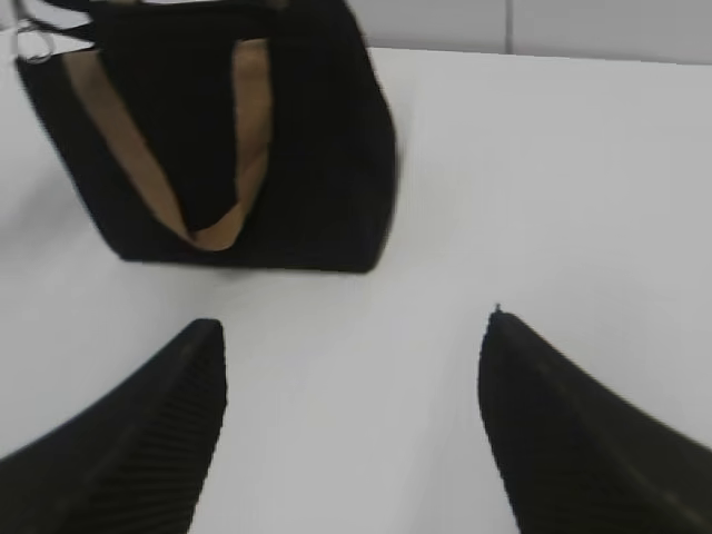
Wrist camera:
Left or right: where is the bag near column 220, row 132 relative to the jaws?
Left.
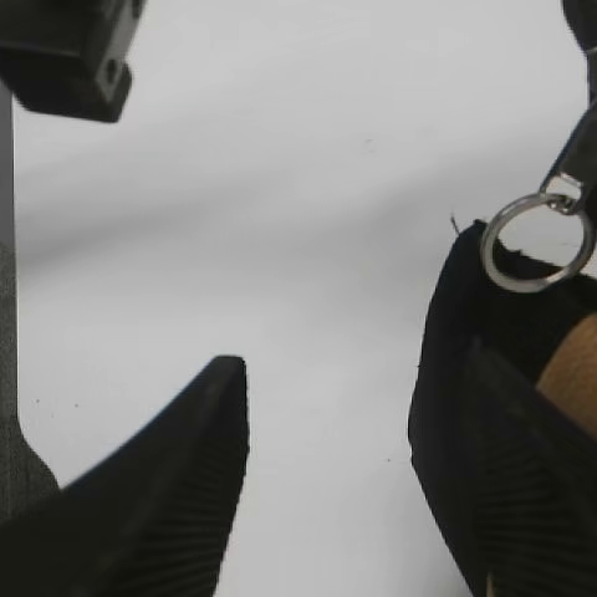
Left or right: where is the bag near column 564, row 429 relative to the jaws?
Right.
